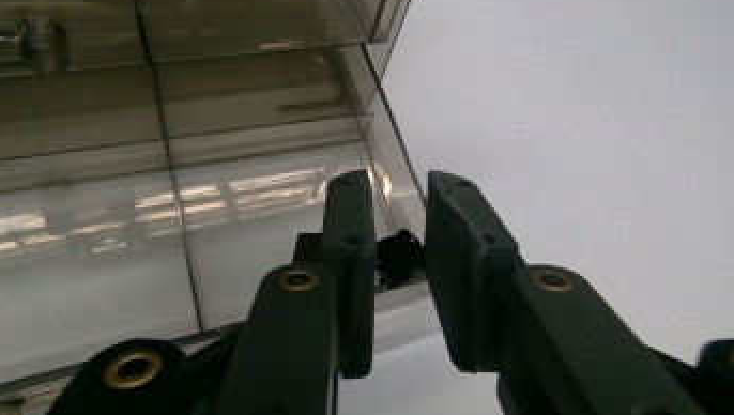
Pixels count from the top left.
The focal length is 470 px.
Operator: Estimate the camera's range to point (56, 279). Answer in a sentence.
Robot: It's 5.5 in away.
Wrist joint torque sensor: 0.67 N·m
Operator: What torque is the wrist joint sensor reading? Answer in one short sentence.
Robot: The wrist joint torque sensor reads 0.67 N·m.
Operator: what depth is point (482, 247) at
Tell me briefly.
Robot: 3.2 in from the camera.
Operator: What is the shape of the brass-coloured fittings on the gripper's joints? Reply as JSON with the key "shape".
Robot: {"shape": "round"}
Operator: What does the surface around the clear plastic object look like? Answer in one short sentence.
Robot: It is a plain, pale surface that looks white or light grey.
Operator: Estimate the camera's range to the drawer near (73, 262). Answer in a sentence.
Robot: The depth is 5.6 in.
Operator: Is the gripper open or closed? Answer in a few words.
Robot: It is open.
